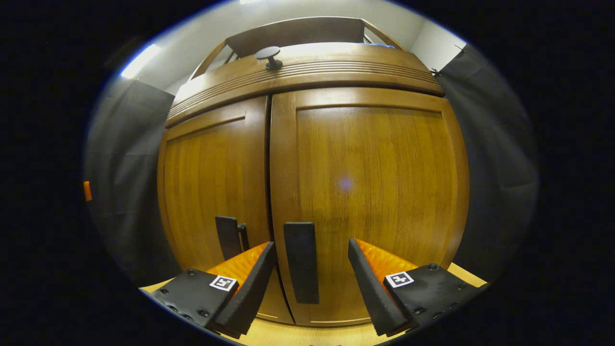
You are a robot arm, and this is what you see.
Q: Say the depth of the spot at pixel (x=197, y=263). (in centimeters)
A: 21.0 centimeters
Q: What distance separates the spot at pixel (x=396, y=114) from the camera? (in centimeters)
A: 15.0 centimeters
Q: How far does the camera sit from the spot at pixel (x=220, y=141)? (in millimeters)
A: 195 millimeters
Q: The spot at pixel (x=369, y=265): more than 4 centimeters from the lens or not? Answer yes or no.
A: Yes
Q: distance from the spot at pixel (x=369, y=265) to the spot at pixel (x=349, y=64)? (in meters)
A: 0.272 meters
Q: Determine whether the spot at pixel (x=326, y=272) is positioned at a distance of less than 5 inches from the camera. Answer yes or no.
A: No
